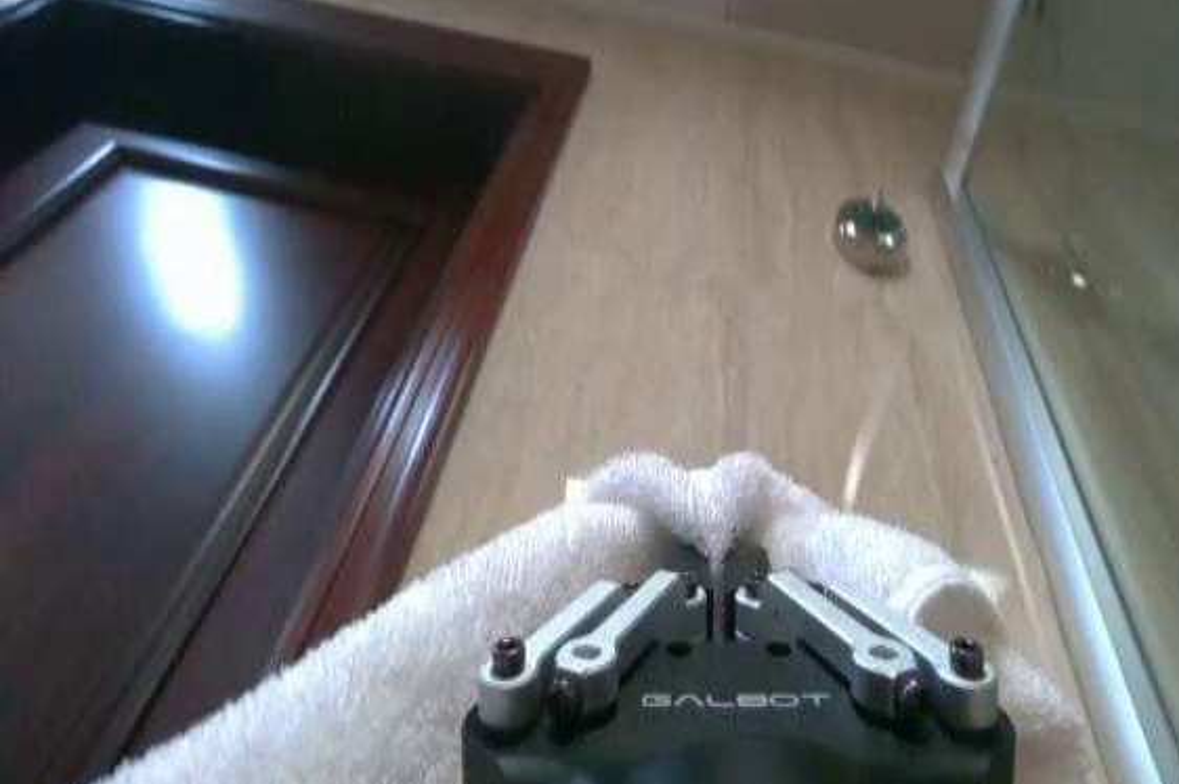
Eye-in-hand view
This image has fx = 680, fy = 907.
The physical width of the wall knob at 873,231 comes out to 8 centimeters.
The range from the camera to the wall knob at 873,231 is 77 centimeters.
